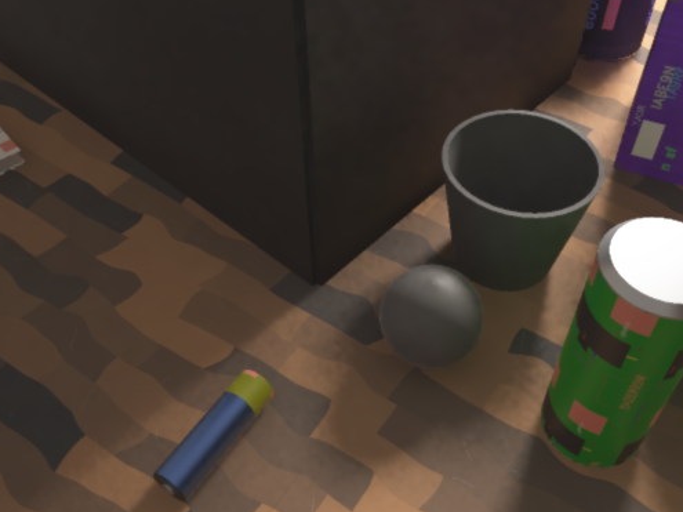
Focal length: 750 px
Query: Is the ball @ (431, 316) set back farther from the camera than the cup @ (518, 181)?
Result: no
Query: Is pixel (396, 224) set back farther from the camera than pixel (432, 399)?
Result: yes
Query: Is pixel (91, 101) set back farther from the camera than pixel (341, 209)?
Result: yes
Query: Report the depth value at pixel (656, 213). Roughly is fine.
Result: 50 cm
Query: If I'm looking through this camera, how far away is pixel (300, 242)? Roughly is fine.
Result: 44 cm
